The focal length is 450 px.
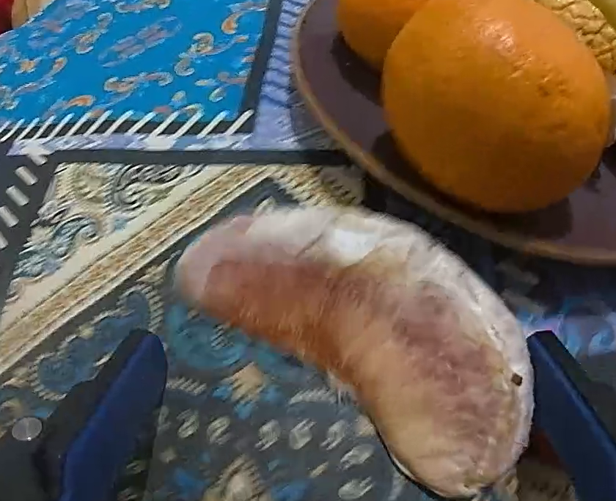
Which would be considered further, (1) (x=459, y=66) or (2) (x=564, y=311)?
(2) (x=564, y=311)

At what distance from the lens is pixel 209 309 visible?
12.4 cm

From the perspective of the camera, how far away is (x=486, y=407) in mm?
93

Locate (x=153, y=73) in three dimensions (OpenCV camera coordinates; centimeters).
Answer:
(-7.0, -7.7, 18.1)

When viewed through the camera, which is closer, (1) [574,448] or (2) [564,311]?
(1) [574,448]

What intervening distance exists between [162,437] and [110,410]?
0.098 feet

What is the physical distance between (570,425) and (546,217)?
6.8 cm

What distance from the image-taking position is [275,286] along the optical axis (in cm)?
11.5

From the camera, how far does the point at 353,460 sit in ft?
0.34

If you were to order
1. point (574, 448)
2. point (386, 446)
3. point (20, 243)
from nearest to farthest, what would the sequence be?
point (574, 448) → point (386, 446) → point (20, 243)

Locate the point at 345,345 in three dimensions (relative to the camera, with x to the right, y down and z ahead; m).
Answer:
(0.009, 0.023, 0.110)

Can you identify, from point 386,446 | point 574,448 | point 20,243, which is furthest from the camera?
point 20,243

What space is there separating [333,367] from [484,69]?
0.08 metres

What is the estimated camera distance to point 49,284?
0.427ft

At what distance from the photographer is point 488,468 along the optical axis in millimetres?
90

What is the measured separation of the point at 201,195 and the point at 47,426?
9.3 cm

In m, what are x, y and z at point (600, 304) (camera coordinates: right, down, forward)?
(0.091, 0.019, 0.120)

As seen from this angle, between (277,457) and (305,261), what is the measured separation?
0.05 meters

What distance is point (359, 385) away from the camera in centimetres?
10.9

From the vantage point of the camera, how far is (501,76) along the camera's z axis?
0.09 m

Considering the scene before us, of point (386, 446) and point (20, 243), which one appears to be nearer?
point (386, 446)

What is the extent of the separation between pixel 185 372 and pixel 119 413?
3.2 centimetres

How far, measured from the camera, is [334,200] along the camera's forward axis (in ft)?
0.47
